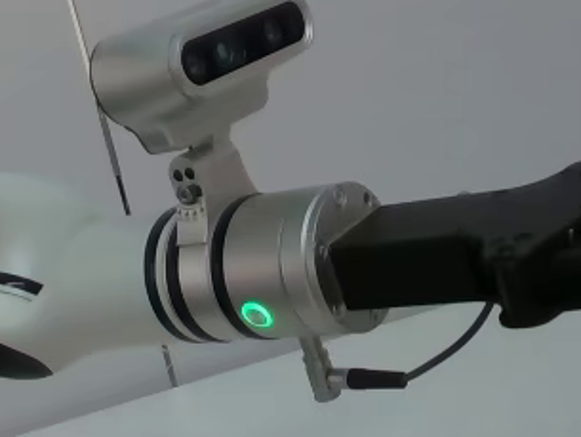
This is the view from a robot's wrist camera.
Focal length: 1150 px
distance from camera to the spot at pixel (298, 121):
34.7 in
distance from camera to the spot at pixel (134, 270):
17.9 in
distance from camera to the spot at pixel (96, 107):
33.1 in
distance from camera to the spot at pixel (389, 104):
35.4 in
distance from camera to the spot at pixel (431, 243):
14.9 in
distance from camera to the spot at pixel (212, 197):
17.4 in
